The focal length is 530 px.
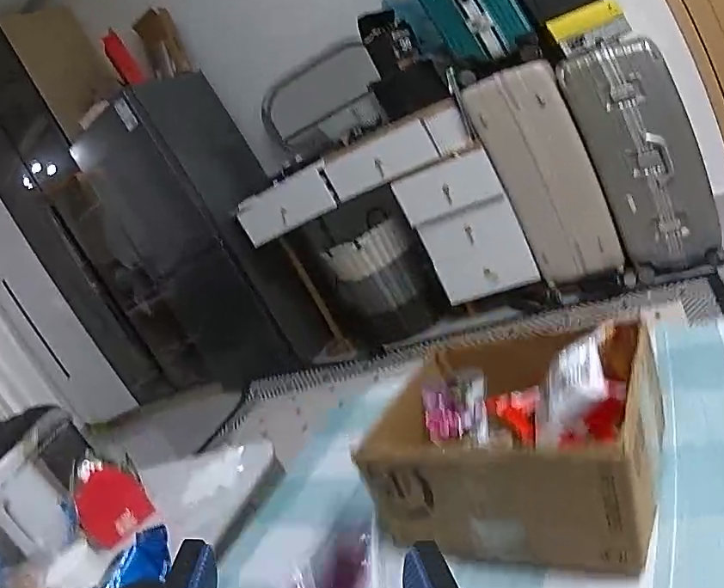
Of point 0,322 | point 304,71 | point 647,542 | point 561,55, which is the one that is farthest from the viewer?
point 0,322

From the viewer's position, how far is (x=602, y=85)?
53.95 inches

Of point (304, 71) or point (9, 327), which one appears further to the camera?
point (9, 327)

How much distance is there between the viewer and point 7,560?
73.6 centimetres

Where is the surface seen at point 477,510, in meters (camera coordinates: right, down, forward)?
(0.072, 0.127, 0.294)

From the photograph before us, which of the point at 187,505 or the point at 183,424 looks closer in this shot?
the point at 187,505

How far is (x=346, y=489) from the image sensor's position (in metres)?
0.52

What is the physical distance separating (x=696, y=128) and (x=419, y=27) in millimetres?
1094

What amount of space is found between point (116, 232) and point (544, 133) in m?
1.93

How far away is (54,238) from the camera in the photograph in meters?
2.53

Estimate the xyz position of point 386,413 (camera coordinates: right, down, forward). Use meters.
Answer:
(0.018, 0.085, 0.370)

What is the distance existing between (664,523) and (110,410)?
3.29m

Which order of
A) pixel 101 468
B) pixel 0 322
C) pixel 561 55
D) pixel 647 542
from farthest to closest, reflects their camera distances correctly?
pixel 0 322
pixel 561 55
pixel 101 468
pixel 647 542

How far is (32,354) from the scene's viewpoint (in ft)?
9.79

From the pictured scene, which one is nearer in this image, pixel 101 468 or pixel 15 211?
pixel 101 468

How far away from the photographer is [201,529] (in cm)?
73.6

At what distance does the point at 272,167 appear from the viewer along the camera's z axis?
96.83 inches

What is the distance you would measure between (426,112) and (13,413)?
2.96m

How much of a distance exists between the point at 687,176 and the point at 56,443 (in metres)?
2.23

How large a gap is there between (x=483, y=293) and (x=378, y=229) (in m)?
0.44

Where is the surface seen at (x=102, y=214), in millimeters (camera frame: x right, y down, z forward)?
(-1236, -446, 2354)

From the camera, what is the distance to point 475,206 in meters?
1.72

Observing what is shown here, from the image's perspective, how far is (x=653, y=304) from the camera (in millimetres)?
1424
